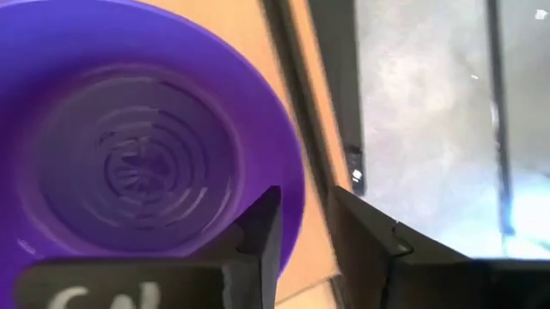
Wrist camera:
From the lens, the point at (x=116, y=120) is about 5 inches away.
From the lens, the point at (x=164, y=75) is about 5 inches away.
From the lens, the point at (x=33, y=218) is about 5 inches away.
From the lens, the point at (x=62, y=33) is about 4 inches away.
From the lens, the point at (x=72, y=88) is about 5 inches away.
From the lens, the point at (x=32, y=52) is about 4 inches away.
